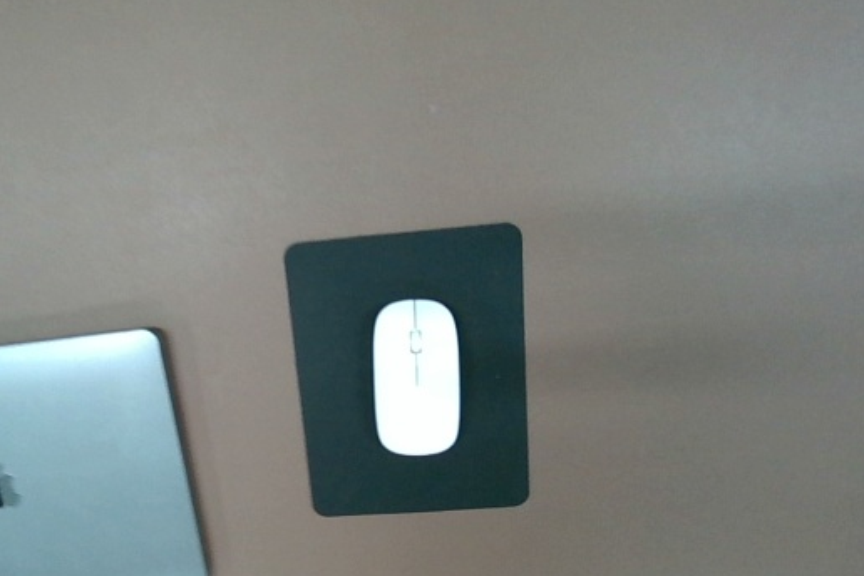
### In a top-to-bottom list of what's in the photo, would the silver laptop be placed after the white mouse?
yes

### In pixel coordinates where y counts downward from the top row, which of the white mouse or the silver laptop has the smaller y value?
the white mouse

